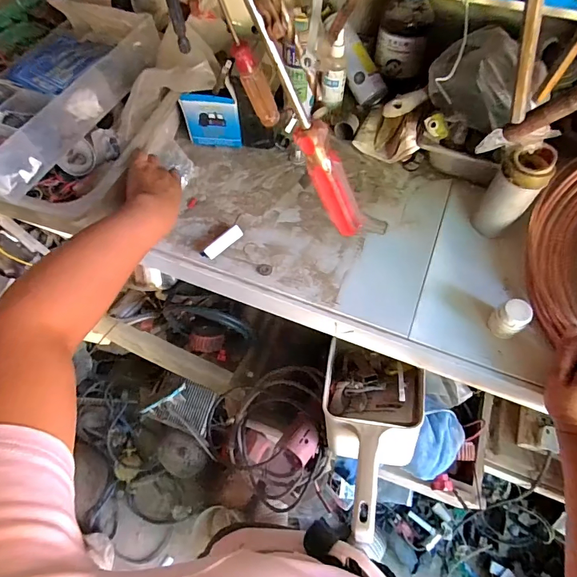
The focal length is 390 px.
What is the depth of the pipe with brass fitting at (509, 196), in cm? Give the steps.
Endpoints: (541, 144), (490, 237)
Actual size ≈ 13.9 cm
Size in the image = √((541 - 490)² + (237 - 144)²) = 106 px
Distance = focal length · actual size / size in the image = 390 · 13.9 / 106 = 51.1 cm
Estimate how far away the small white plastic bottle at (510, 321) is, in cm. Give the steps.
Endpoints: (491, 332), (529, 304)
Actual size ≈ 5.6 cm
Size in the image = √((529 - 491)² + (332 - 304)²) = 47 px
Distance = focal length · actual size / size in the image = 390 · 5.6 / 47 = 46.5 cm
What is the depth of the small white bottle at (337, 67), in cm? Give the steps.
Endpoints: (339, 34), (338, 106)
Actual size ≈ 11.8 cm
Size in the image = √((339 - 338)² + (106 - 34)²) = 72 px
Distance = focal length · actual size / size in the image = 390 · 11.8 / 72 = 63.9 cm
